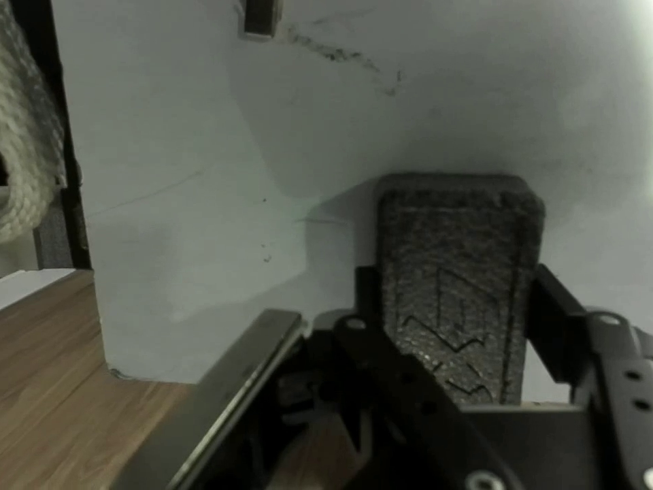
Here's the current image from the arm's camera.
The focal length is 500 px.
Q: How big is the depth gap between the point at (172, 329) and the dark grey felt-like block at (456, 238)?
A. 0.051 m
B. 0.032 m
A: A
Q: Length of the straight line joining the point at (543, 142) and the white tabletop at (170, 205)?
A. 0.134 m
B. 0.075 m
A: A
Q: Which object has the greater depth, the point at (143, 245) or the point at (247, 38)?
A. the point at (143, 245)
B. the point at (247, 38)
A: A
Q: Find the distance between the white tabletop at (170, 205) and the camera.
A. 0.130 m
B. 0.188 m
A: B
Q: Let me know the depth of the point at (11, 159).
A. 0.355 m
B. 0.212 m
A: B
